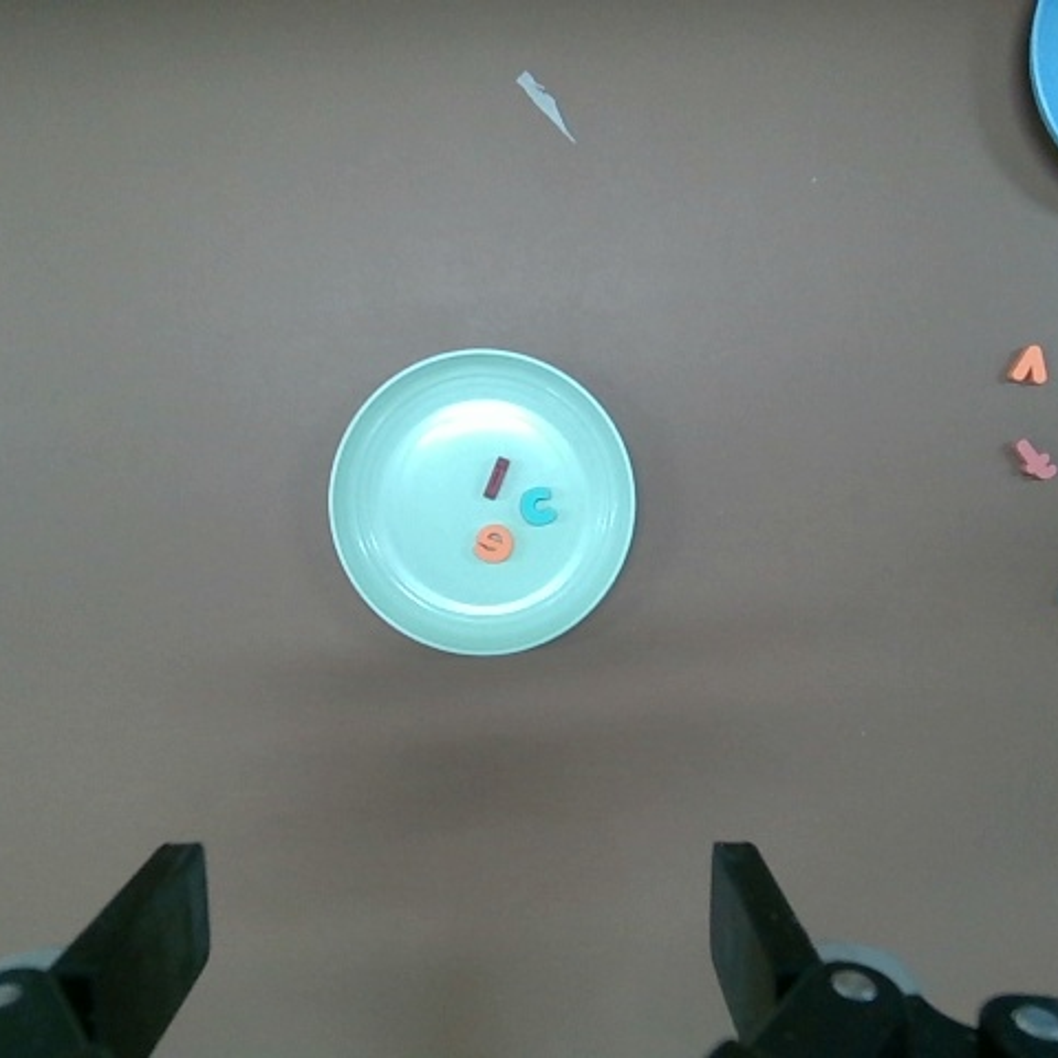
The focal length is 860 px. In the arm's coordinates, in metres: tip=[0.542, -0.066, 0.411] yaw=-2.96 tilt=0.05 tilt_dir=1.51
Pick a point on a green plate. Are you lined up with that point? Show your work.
Green plate: pixel (424, 554)
Where the gripper would land: (508, 549)
Gap right in the picture ≈ -0.056 m
Gap up in the picture ≈ -0.002 m
Picture right, in the arm's axes = (cos(yaw), sin(yaw)) = (cos(-2.96), sin(-2.96)) = (-0.984, -0.181)
Picture up, in the arm's axes = (-sin(yaw), cos(yaw)) = (0.181, -0.984)
Move = gap right × picture right + gap up × picture up = -0.056 × (-0.984, -0.181) + (-0.002) × (0.181, -0.984) = (0.055, 0.012) m
Goal = tip + move = (0.542, -0.066) + (0.055, 0.012) = (0.597, -0.054) m
Length of the move = √(0.055² + 0.012²) = 0.056 m
Lined up (within 0.02 m)? 0.056 ≥ 0.02, so no
